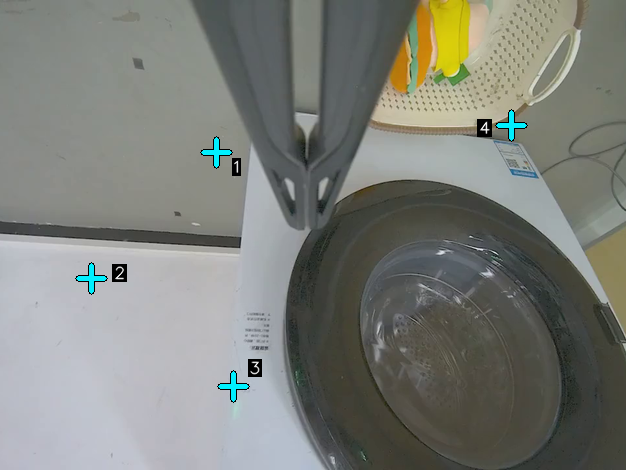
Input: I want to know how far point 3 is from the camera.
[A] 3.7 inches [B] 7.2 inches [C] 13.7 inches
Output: C
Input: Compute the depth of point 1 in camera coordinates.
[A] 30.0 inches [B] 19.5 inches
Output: A
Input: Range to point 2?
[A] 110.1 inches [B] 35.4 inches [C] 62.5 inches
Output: B
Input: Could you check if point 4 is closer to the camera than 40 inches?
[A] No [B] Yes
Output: B
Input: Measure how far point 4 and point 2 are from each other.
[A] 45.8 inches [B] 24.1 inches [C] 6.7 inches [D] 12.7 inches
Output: A
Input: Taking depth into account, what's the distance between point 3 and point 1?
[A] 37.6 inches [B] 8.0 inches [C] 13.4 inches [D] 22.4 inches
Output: D
